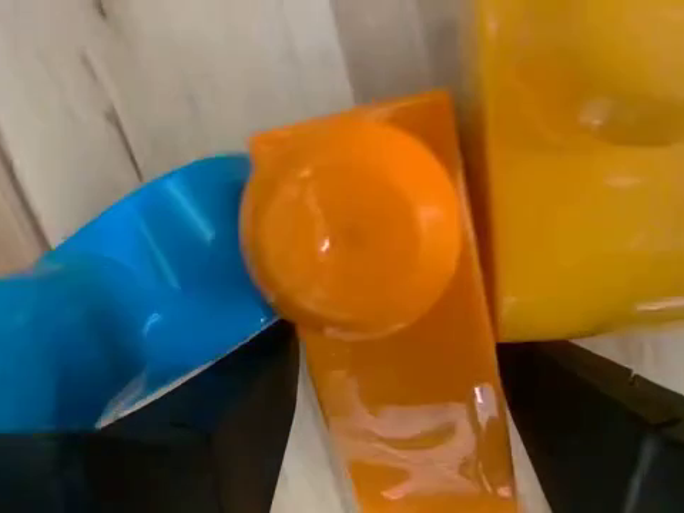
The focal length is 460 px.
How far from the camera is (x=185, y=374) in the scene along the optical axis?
86 mm

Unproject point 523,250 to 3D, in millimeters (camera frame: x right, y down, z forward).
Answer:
(31, -1, 78)

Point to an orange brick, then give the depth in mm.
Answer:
(375, 285), 70 mm

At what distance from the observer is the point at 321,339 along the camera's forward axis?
3.26 inches

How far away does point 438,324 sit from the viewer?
0.264ft

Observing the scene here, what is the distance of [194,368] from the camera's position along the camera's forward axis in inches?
3.36

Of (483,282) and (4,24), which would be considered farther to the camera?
(4,24)

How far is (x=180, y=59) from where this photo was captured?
0.350 ft

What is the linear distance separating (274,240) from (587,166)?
0.05 m

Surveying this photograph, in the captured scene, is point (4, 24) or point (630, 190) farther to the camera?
point (4, 24)

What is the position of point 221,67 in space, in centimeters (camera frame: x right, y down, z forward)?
(-2.7, -4.3, 10.5)

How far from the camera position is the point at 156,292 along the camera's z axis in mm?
83

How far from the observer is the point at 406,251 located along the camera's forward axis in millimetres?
69

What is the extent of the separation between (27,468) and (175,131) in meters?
0.09

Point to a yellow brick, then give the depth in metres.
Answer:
[624, 157], 0.072 metres

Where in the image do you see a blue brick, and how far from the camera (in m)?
(96, 321), 0.078 m

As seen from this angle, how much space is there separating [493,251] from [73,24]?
0.11 meters

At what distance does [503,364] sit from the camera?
101mm
